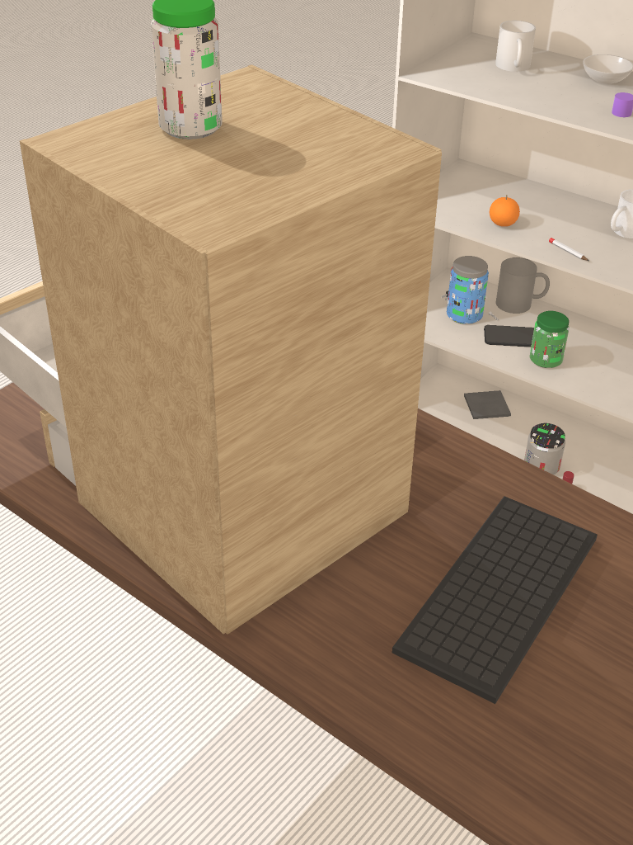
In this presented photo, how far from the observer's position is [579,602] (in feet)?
4.37

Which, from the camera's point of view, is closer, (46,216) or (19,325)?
(46,216)

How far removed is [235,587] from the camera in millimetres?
1251

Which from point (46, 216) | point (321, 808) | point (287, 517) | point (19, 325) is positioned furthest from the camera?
point (321, 808)

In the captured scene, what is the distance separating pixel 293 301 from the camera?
3.538 feet

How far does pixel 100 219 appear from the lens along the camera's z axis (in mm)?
1076

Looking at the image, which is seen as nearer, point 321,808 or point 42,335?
point 42,335

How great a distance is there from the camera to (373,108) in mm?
4357

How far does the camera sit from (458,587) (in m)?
1.33

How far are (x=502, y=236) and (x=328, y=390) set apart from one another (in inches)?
50.71

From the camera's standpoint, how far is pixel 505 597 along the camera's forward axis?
1.31 m

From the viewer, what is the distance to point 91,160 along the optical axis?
110.2cm

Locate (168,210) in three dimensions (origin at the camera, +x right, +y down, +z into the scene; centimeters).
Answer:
(-13.7, -19.7, 102.6)

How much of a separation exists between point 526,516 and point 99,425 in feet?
1.81

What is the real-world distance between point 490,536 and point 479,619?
0.14 metres

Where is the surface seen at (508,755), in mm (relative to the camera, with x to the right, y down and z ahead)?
(202, 351, 1166)

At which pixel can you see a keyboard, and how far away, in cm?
(495, 598), 131.3 cm

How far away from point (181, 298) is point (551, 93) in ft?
4.68
